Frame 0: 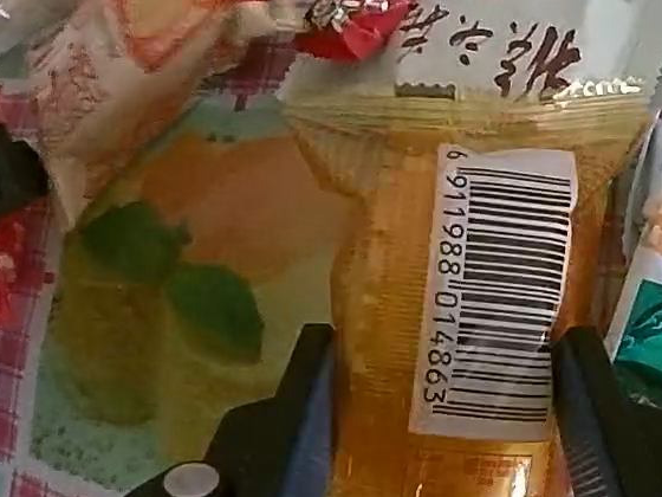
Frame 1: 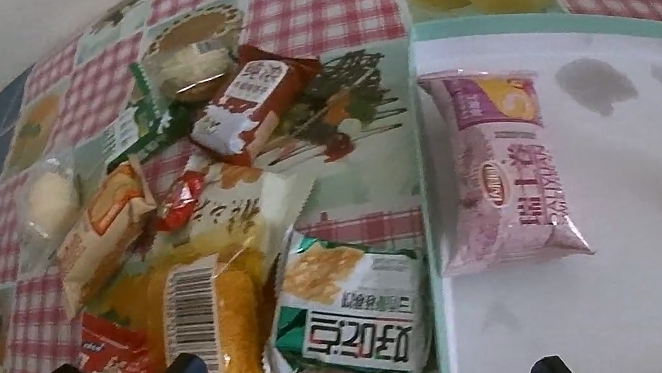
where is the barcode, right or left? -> Left
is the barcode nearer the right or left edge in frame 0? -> Right
